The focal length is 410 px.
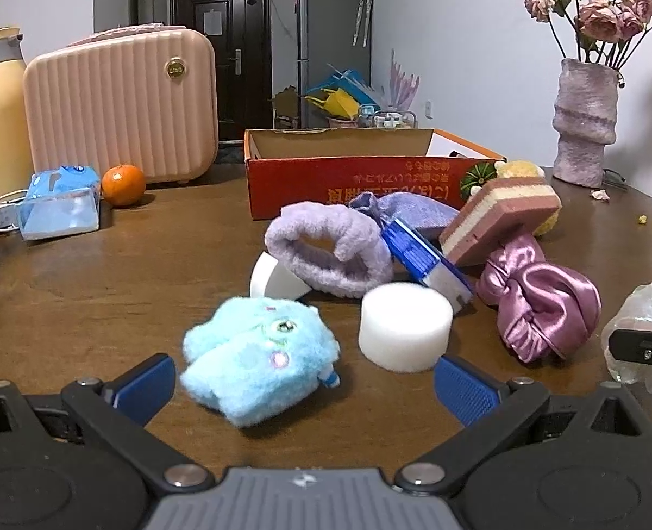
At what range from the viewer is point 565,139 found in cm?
67.0

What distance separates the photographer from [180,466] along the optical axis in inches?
2.42

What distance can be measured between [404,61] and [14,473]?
2551 millimetres

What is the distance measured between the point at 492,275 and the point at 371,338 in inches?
4.86

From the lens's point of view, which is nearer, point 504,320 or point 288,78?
point 504,320

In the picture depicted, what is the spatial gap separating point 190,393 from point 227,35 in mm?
4910

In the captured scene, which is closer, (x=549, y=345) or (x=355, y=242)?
(x=549, y=345)

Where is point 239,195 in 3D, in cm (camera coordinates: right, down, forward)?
(-11.7, -9.3, 53.7)

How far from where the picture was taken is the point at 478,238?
315 mm

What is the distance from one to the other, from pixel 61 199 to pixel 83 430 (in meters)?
0.427

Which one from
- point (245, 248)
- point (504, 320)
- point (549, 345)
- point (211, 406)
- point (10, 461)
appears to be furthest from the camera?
point (245, 248)

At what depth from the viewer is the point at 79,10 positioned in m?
1.956

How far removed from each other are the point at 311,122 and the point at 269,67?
192.4 centimetres

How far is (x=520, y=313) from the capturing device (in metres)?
0.248

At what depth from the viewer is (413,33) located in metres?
2.003

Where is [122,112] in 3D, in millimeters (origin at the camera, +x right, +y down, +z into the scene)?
(-293, -221, 508)

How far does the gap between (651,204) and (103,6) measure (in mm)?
3187

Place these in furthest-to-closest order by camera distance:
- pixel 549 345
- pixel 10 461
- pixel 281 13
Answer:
1. pixel 281 13
2. pixel 549 345
3. pixel 10 461

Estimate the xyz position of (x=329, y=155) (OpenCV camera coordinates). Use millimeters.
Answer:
(7, -183, 665)

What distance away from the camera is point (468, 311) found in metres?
0.303

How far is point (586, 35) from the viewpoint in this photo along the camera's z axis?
20.47 inches

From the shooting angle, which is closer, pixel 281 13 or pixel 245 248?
pixel 245 248

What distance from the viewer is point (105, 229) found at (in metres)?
0.437
